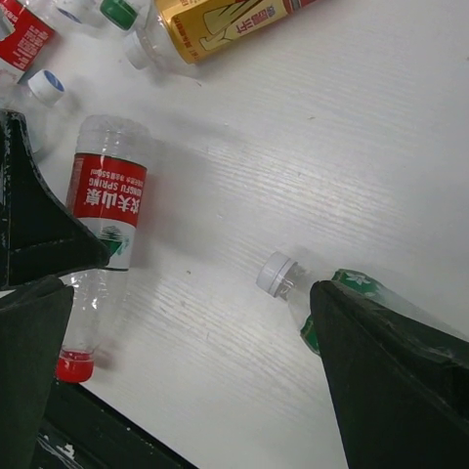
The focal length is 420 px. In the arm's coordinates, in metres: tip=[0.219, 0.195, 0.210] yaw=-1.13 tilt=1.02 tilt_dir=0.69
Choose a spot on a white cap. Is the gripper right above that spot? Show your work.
White cap: pixel (276, 269)
Where the gripper would land: (275, 280)
Gap right in the picture ~ 0.001 m
Gap up in the picture ~ 0.009 m
Picture right, in the arm's axes = (cos(yaw), sin(yaw)) = (cos(-1.13), sin(-1.13)) = (0.427, -0.904)
Picture up, in the arm's axes = (-sin(yaw), cos(yaw)) = (0.904, 0.427)
Move = gap right * picture right + gap up * picture up = 0.001 * (0.427, -0.904) + 0.009 * (0.904, 0.427) = (0.009, 0.003) m
Target = tip + move = (0.219, 0.195) + (0.009, 0.003) = (0.228, 0.198) m
Distance to move = sqrt(0.009**2 + 0.003**2) = 0.009 m
Lined up (within 0.02 m)? 0.009 < 0.02, so yes
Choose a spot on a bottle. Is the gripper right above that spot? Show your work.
Bottle: pixel (108, 176)
Where the gripper would land: (275, 280)
Gap right in the picture ~ -0.132 m
Gap up in the picture ~ 0.083 m
Picture right, in the arm's axes = (cos(yaw), sin(yaw)) = (cos(-1.13), sin(-1.13)) = (0.427, -0.904)
Picture up, in the arm's axes = (-sin(yaw), cos(yaw)) = (0.904, 0.427)
Move = gap right * picture right + gap up * picture up = -0.132 * (0.427, -0.904) + 0.083 * (0.904, 0.427) = (0.019, 0.155) m
Target = tip + move = (0.219, 0.195) + (0.019, 0.155) = (0.238, 0.350) m
Distance to move = sqrt(0.019**2 + 0.155**2) = 0.156 m
Lined up (within 0.02 m)? 0.156 >= 0.02, so no
